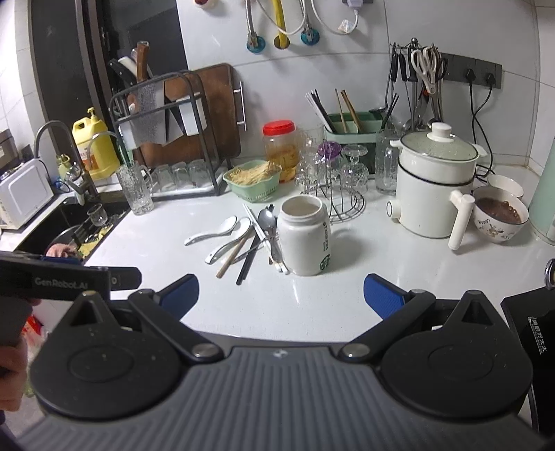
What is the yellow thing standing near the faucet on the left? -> a yellow pump bottle
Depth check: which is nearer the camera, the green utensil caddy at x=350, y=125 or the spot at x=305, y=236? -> the spot at x=305, y=236
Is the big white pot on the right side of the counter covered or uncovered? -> covered with a lid
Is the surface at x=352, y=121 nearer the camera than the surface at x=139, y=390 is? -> no
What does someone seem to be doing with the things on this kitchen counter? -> Utensils lying on the counter seem to be getting sorted or put away.
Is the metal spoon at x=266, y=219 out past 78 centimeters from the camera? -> no
